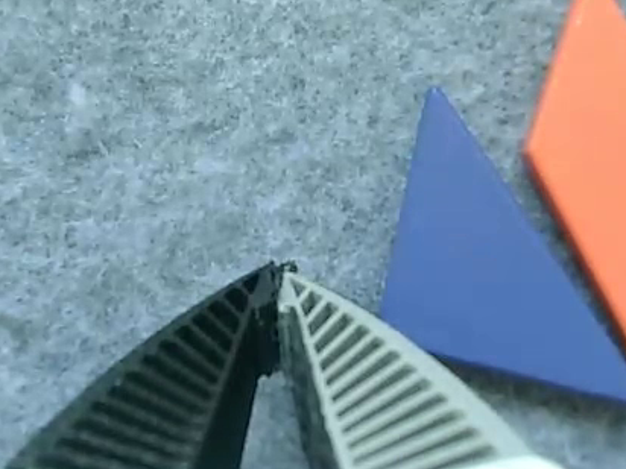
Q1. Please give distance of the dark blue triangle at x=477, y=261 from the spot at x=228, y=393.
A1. 0.048 m

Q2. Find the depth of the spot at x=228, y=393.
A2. 0.100 m

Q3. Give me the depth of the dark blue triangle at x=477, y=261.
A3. 0.118 m

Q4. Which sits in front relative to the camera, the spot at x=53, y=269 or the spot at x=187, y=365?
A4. the spot at x=187, y=365

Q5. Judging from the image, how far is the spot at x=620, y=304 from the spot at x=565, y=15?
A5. 0.052 m

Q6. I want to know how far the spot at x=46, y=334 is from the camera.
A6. 0.138 m

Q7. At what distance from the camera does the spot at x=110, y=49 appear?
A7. 0.136 m

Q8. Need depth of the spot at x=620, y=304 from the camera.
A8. 0.116 m

